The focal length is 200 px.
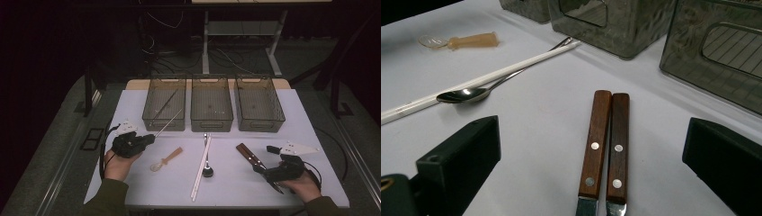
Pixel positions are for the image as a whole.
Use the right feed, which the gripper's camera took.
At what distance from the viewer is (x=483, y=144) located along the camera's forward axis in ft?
0.248

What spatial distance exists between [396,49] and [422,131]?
0.793 ft

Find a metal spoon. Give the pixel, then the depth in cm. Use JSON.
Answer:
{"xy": [465, 95], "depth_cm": 20.7}

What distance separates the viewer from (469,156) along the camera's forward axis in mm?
67

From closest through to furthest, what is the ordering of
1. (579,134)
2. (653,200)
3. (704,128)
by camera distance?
(704,128)
(653,200)
(579,134)

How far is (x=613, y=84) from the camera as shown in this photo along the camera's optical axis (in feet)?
0.668

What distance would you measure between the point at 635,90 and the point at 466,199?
0.169 m

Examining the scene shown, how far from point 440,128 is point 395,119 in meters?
0.067

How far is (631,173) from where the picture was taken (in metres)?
0.139

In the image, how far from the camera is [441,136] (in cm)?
18.6

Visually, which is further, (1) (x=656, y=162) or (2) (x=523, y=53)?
(2) (x=523, y=53)

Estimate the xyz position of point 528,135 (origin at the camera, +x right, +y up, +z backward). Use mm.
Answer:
(-38, -24, -173)

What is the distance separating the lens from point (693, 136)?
86 millimetres

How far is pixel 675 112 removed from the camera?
16.9 cm

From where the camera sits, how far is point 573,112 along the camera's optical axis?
18.5 cm

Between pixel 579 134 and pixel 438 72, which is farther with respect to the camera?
pixel 438 72

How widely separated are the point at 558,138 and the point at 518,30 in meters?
0.235

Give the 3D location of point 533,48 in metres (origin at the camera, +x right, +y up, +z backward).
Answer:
(-0.054, 0.083, -0.277)

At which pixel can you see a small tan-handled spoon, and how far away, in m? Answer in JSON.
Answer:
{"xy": [465, 42], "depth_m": 0.297}
